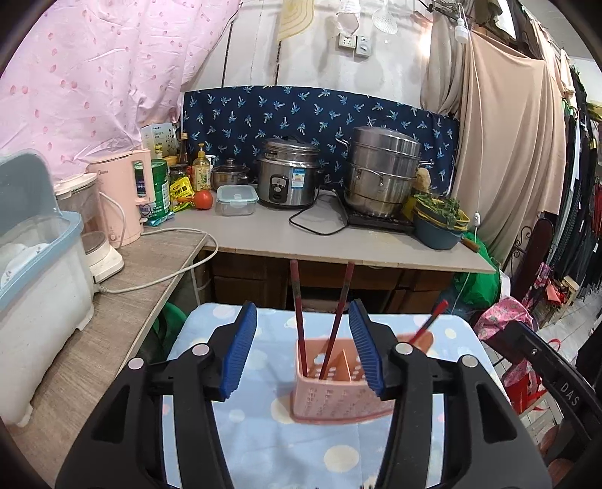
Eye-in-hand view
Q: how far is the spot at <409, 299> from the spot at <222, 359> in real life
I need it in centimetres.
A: 97.0
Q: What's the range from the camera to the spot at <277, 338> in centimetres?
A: 42.0
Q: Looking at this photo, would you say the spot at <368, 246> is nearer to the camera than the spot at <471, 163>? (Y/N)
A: Y
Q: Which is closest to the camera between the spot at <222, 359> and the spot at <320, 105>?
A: spot at <222, 359>
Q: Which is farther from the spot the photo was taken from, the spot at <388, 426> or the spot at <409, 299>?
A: spot at <409, 299>
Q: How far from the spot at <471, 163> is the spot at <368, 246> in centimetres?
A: 79.3
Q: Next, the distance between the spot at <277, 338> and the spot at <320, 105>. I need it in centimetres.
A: 98.8
